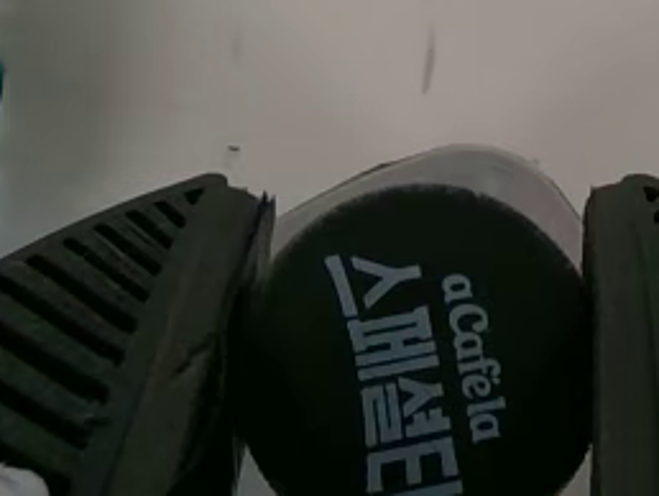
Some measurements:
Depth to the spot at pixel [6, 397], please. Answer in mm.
Approximately 93 mm.
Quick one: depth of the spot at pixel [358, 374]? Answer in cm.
Approximately 10.4 cm.
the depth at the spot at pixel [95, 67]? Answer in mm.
Approximately 307 mm.
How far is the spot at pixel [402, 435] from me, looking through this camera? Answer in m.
Approximately 0.102 m.
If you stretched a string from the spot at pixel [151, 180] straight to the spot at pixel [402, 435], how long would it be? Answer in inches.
Approximately 8.3 in.
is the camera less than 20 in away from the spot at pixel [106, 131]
Yes.
